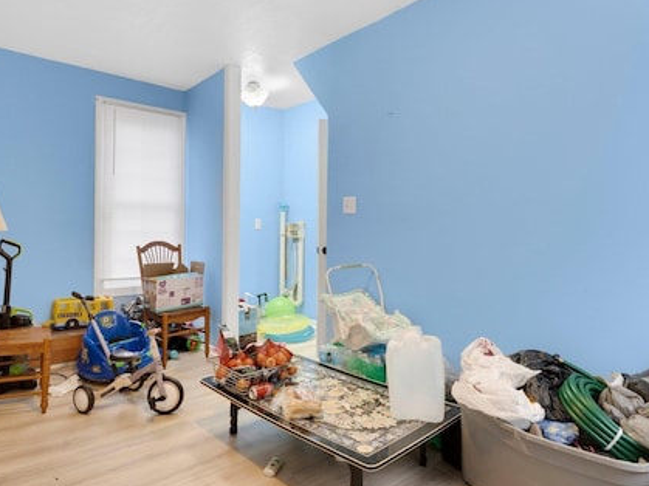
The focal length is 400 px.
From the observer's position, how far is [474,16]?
7.59 feet

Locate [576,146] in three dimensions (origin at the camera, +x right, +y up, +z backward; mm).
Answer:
(1173, 461, -1994)

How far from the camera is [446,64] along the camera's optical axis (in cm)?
244

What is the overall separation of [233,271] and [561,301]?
8.37 feet

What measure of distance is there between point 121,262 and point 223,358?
83.5 inches

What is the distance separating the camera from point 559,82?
203cm

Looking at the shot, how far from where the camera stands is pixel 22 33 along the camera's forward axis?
110 inches

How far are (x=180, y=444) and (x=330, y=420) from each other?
34.8 inches

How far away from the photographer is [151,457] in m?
2.01

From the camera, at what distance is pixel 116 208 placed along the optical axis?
12.4 feet

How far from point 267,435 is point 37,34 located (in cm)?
330

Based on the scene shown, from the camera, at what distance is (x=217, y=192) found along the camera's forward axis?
3.72 meters

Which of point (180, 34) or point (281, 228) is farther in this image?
point (281, 228)

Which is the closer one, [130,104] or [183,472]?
[183,472]

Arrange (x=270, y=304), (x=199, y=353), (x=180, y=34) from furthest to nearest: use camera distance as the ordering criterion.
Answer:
(x=270, y=304), (x=199, y=353), (x=180, y=34)

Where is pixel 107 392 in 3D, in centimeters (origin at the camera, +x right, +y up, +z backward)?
(-144, -98, -257)

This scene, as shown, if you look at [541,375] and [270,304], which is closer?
[541,375]

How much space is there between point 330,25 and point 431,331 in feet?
7.26

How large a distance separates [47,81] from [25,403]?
263cm

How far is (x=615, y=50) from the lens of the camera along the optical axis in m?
1.87

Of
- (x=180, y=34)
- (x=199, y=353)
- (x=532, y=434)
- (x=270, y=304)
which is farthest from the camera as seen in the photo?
(x=270, y=304)

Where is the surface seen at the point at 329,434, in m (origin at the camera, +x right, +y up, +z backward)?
(0.01, -0.81, -1.75)

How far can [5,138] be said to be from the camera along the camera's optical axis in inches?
122
